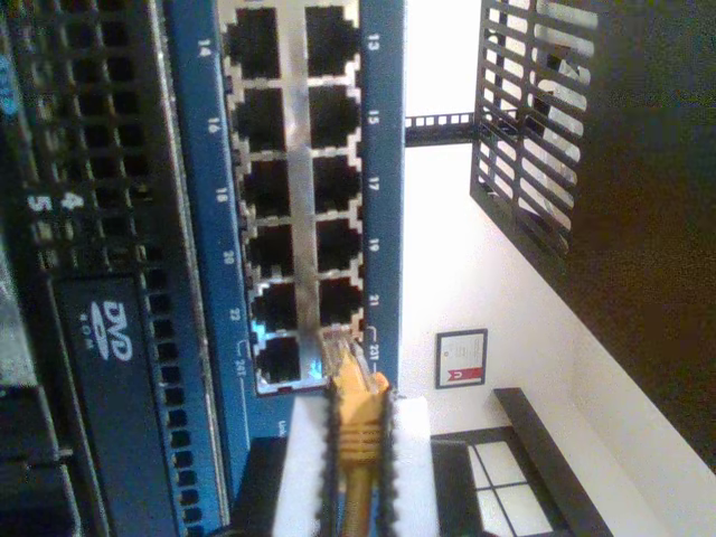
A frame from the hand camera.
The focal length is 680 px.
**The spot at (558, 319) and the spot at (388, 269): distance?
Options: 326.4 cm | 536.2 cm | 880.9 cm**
326.4 cm

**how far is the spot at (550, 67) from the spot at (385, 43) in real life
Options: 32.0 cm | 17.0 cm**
32.0 cm

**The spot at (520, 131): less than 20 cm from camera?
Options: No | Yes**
No

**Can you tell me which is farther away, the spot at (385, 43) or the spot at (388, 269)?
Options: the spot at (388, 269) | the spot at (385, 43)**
the spot at (388, 269)

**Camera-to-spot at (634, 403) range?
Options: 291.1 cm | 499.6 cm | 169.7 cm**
291.1 cm

